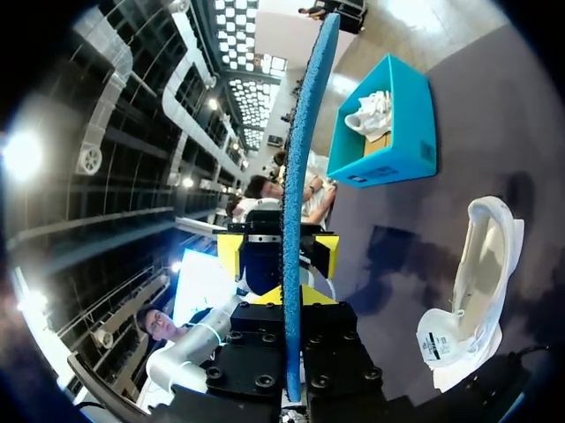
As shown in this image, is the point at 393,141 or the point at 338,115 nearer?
the point at 393,141

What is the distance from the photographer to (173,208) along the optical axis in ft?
19.221

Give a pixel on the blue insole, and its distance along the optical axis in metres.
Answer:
(305, 132), 0.061 metres

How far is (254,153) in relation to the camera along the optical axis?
7766mm

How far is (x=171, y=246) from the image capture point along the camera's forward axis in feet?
19.299

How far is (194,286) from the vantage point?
1.592 m

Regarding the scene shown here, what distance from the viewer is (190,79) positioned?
402.0 cm

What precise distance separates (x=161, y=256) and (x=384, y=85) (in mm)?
7349

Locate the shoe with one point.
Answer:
[477,283]

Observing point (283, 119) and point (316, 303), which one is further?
point (283, 119)

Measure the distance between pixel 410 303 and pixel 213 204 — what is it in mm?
8174

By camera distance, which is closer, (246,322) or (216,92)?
(246,322)

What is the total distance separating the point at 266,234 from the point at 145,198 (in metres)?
6.193

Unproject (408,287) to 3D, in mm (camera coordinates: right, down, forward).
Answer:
(250, 157, 334)

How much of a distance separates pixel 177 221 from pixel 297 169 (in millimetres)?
7359

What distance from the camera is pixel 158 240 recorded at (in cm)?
512.8

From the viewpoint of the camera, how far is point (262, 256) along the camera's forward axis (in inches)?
8.44

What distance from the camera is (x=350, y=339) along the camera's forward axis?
63 millimetres

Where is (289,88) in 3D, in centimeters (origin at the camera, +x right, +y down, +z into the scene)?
(-24.5, -521.4, 625.5)
